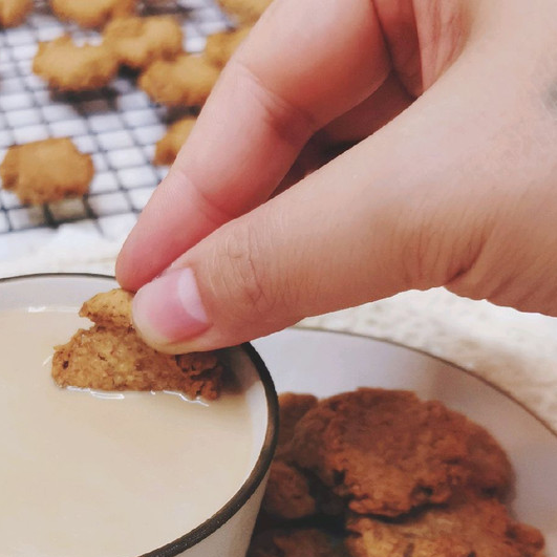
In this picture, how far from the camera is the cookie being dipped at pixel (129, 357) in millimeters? approximately 274 mm
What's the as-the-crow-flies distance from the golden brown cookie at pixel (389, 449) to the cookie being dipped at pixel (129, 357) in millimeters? approximately 57 mm
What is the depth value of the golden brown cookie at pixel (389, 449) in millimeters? approximately 285 mm
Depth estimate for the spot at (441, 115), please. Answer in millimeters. approximately 236 mm
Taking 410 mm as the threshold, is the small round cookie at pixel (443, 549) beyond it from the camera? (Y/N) N
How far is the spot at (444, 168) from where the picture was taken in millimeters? approximately 234 mm
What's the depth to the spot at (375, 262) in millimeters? approximately 249 mm
